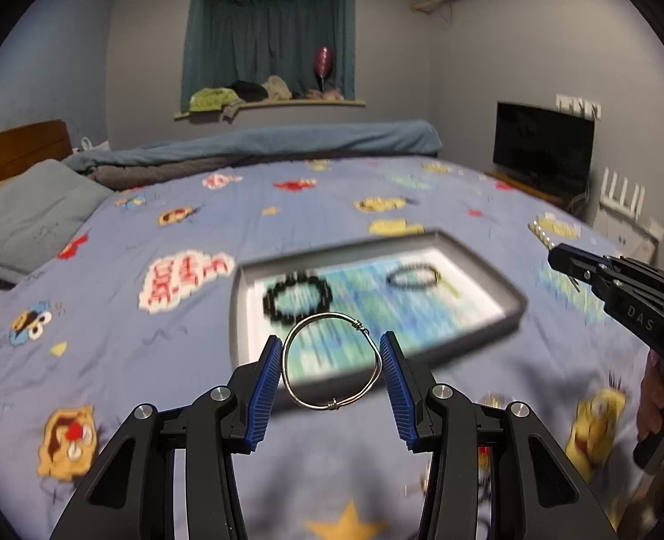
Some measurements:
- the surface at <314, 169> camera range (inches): 36
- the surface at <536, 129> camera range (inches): 42
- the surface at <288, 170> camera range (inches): 37
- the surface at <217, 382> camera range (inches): 9
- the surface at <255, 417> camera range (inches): 3
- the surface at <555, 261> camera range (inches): 6
